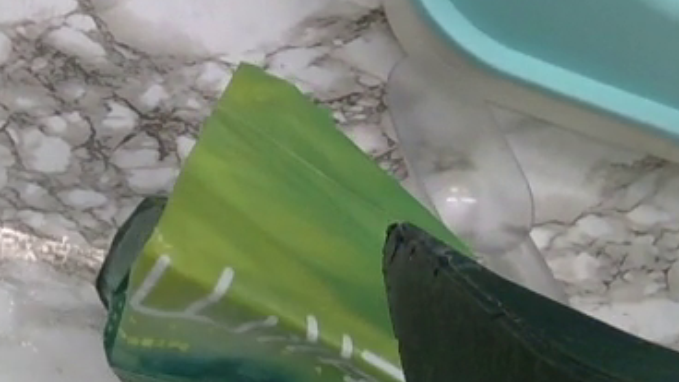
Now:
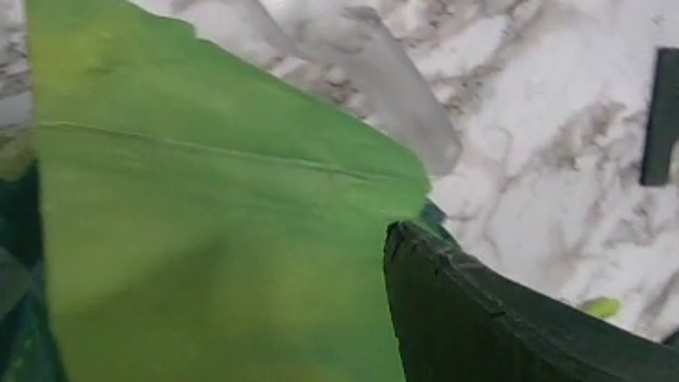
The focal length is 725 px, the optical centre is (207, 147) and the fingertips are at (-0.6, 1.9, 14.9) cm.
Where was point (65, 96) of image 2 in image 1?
[238, 103]
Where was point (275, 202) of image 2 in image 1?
[337, 207]
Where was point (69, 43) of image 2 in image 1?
[251, 87]
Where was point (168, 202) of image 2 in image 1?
[269, 169]
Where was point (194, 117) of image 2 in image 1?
[308, 152]
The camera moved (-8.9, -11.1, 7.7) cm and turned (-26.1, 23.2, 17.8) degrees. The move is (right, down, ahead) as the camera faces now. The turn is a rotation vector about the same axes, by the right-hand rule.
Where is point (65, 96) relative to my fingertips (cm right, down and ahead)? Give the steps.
In image 1: (238, 103)
Lens distortion: small
With the camera's turn undone = (238, 103) rotated by (26.1, -23.2, -17.8) degrees = (-168, -239)
Parallax in y = -239 - 96 = -335 px
Pixels from centre = -239 - 147 = -386 px
Depth = (focal length * move down - pixels from centre * move ahead) / parallax = (725 * (-11.1) - (-386) * 7.7) / (-335) = (-8047.5 - (-2972.2)) / (-335) = -5075.3 / (-335) = 15.2 cm
Right of the camera = (x - centre x) * depth / focal length = (65 - 207) * 15.2 / 725 = -3.0 cm
Down from the camera = (y - centre y) * depth / focal length = (96 - 147) * 15.2 / 725 = -1.1 cm
Offset = (right, down, depth) - fingertips = (-3.0, -1.1, 15.2) - (-0.6, 1.9, 14.9) = (-2.4, -3.0, 0.3) cm
If I closed now, would that point be between the fingertips? no
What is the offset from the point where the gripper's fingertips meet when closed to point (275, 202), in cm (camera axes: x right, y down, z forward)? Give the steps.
In image 1: (337, 207)
Lens distortion: small
With the camera's turn undone = (337, 207) rotated by (26.1, -23.2, -17.8) degrees = (-6, -136)
Parallax in y = -136 - 202 = -338 px
Pixels from centre = -136 - 147 = -283 px
Depth = (focal length * move down - pixels from centre * move ahead) / parallax = (725 * (-11.1) - (-283) * 7.7) / (-338) = (-8047.5 - (-2179.1)) / (-338) = -5868.4 / (-338) = 17.4 cm
Right of the camera = (x - centre x) * depth / focal length = (275 - 207) * 17.4 / 725 = 1.6 cm
Down from the camera = (y - centre y) * depth / focal length = (202 - 147) * 17.4 / 725 = 1.3 cm
Offset = (right, down, depth) - fingertips = (1.6, 1.3, 17.4) - (-0.6, 1.9, 14.9) = (2.2, -0.6, 2.5) cm
If I closed now, would that point be between the fingertips? no
